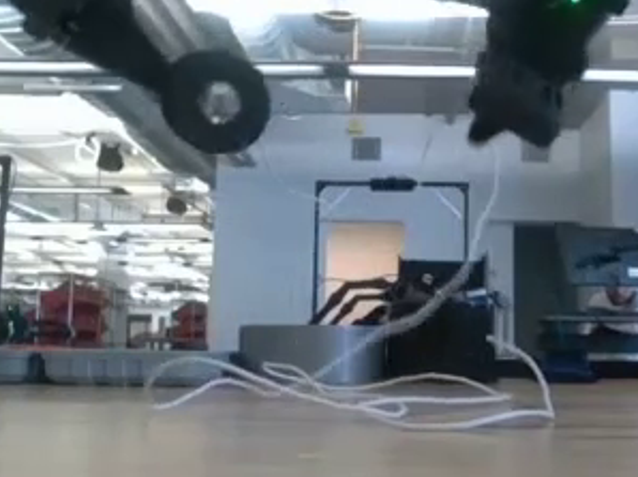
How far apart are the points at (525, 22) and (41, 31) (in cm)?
26.8
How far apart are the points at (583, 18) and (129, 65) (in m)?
0.284
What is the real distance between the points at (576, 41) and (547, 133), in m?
0.074
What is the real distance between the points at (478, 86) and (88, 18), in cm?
23.5
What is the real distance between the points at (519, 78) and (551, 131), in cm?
3.4
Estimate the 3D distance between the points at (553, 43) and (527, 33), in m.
0.017
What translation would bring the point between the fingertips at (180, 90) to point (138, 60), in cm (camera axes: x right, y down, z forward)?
-1.9, -1.2, -2.7
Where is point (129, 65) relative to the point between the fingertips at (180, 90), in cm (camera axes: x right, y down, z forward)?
-2.4, -0.8, -2.9
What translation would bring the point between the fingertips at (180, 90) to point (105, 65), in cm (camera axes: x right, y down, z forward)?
-3.5, -0.6, -3.8
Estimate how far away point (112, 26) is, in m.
0.440
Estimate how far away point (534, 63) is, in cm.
39.9
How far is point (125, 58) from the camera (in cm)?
44.7
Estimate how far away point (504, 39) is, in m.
0.467
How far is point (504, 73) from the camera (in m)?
0.377
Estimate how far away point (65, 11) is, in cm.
36.0
